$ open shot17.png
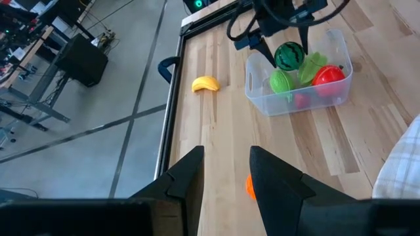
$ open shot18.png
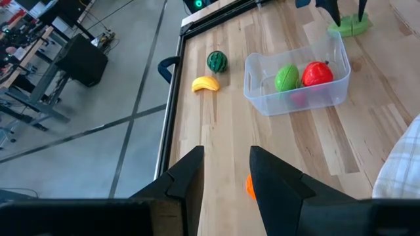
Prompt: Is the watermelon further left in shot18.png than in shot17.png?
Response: yes

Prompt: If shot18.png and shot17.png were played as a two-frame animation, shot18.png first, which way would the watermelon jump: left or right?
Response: right

